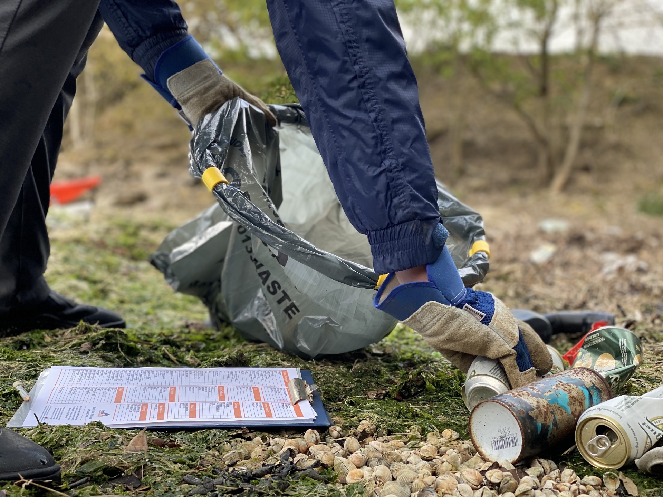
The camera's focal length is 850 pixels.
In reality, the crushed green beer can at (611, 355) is 3.0 inches wide.
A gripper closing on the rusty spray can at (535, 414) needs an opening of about 2.8 inches.
